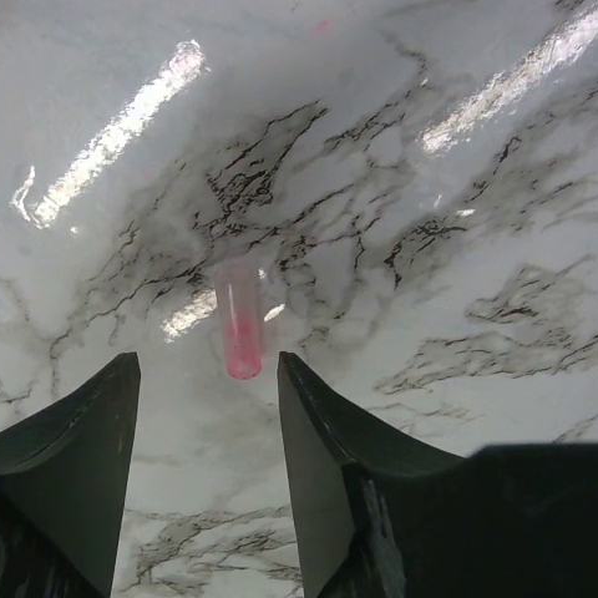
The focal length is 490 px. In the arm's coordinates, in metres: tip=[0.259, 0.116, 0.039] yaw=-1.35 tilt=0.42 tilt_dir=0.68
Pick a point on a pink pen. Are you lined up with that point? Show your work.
Pink pen: at (237, 280)
Going straight down, the gripper lands at: (224, 322)
Offset right in the image ≈ 0.005 m
Offset up in the image ≈ 0.017 m
Image right, in the arm's axes = (cos(yaw), sin(yaw)) = (cos(-1.35), sin(-1.35)) = (0.219, -0.976)
Image up, in the arm's axes = (-sin(yaw), cos(yaw)) = (0.976, 0.219)
Move = offset right × image right + offset up × image up = 0.005 × (0.219, -0.976) + 0.017 × (0.976, 0.219) = (0.018, -0.001) m
Target = tip + move = (0.259, 0.116) + (0.018, -0.001) = (0.277, 0.115) m
Length of the move = √(0.018² + (-0.001)²) = 0.018 m
Lined up (within 0.02 m)? 0.018 < 0.02, so yes
